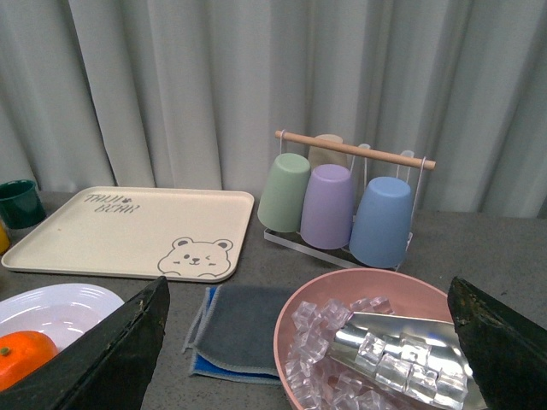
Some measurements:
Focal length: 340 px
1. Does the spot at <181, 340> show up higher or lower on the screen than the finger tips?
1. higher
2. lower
2
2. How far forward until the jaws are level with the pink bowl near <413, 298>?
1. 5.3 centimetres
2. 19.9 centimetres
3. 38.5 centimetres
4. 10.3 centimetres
2
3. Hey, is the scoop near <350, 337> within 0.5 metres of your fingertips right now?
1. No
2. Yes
2
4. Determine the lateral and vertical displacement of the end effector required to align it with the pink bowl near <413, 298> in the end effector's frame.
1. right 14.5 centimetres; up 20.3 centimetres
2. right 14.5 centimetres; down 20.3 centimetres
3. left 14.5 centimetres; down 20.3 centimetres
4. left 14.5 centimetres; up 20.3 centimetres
2
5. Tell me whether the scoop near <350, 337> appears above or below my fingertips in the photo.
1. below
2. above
1
